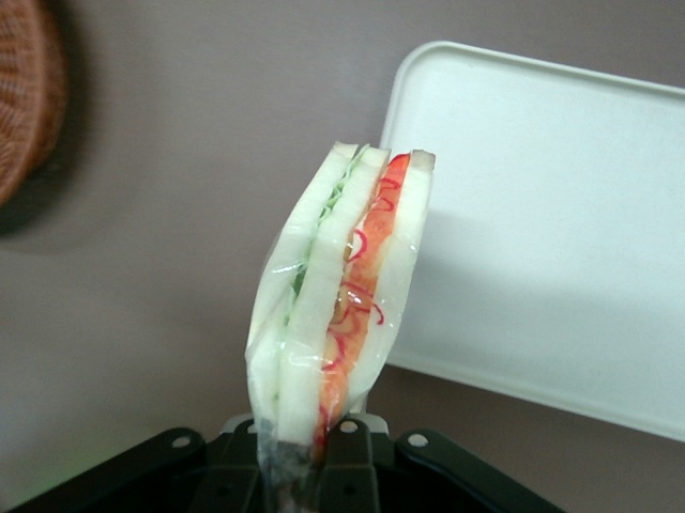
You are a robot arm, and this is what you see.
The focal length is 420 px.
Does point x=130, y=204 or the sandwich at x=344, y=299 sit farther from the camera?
point x=130, y=204
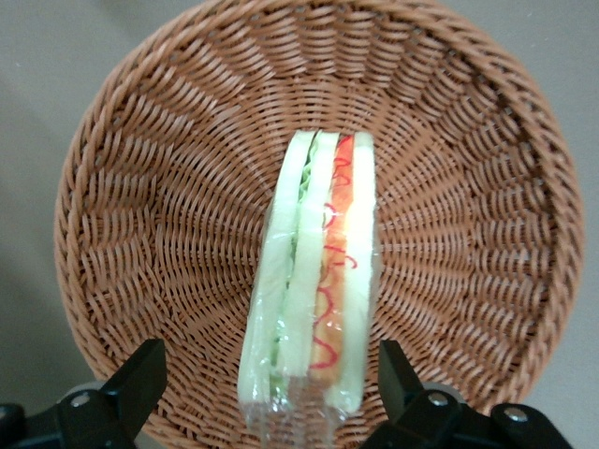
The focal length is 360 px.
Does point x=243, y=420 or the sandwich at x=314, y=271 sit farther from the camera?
point x=243, y=420
